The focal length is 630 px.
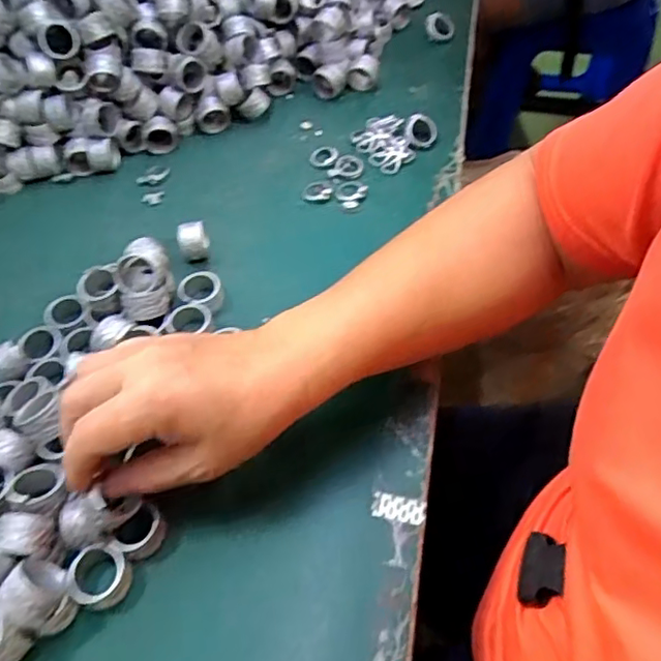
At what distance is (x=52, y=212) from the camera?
0.51m

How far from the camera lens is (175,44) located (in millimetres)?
513

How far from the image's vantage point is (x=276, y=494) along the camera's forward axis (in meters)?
0.35

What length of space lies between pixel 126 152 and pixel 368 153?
21.2 cm

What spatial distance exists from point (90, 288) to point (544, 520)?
0.32 meters

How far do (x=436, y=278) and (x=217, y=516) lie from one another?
0.18 meters

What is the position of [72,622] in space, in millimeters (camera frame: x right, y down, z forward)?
(-130, 147, 320)

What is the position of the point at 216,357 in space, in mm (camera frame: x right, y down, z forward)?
(-56, 13, 306)

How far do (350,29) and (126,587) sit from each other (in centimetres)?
46.9

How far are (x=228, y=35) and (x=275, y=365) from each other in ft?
1.13

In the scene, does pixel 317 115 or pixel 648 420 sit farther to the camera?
pixel 317 115

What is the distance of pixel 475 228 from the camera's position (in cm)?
33.8

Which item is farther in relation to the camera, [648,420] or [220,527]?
[220,527]

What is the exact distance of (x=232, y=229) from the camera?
476mm

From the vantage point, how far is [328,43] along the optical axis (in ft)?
1.75

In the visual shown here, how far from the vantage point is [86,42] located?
0.50m

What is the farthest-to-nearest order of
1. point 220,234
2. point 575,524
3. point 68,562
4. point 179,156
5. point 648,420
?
1. point 179,156
2. point 220,234
3. point 68,562
4. point 575,524
5. point 648,420

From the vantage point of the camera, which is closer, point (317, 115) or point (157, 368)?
point (157, 368)

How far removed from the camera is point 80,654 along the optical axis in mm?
314

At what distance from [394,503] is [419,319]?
103 millimetres

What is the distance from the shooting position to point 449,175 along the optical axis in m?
0.49

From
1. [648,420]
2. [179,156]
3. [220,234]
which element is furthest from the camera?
[179,156]

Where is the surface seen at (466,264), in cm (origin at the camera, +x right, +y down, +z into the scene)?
(7.2, -3.5, 33.4)
